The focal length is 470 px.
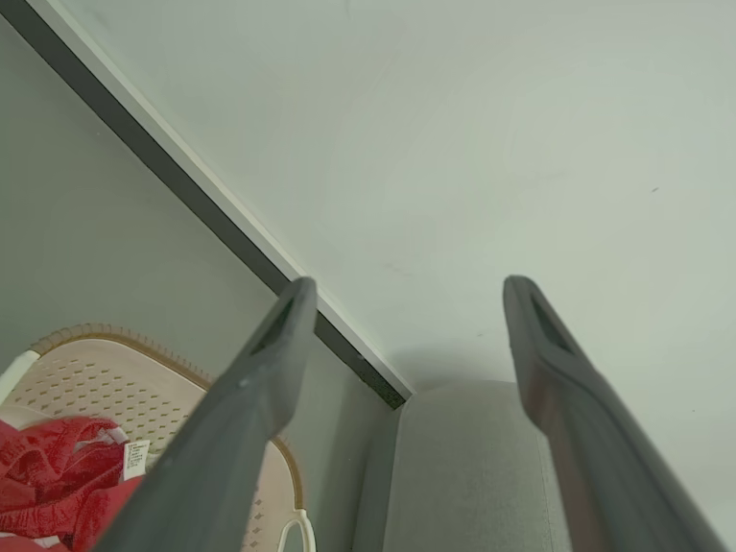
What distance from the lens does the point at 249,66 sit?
0.528m

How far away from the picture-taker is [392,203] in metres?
0.637

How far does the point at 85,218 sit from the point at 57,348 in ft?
0.766

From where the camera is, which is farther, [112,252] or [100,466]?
[112,252]

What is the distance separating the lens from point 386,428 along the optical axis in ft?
2.375

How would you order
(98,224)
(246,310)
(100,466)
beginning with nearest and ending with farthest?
(100,466) → (98,224) → (246,310)

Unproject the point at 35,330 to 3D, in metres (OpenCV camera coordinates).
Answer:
(-0.313, 0.052, 0.454)

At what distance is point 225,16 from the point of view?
0.495 metres

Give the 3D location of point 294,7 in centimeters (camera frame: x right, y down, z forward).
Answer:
(-7.5, -27.6, 48.3)

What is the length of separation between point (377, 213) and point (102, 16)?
1.246ft

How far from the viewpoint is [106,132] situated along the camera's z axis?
23.49 inches

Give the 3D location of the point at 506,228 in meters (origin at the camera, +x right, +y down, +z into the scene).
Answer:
(0.198, -0.067, 0.653)

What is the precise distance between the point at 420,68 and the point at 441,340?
18.53 inches

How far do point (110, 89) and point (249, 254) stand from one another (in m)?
0.271

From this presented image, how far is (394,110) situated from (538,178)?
0.683 ft

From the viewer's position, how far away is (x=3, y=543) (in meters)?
0.320

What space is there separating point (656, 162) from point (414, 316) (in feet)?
1.388

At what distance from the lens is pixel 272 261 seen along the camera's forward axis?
714mm

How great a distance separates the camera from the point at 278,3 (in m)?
0.482

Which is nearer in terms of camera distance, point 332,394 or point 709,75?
point 709,75

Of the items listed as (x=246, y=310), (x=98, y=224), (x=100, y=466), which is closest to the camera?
(x=100, y=466)

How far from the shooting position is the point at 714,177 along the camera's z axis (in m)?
0.540

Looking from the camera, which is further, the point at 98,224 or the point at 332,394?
the point at 332,394
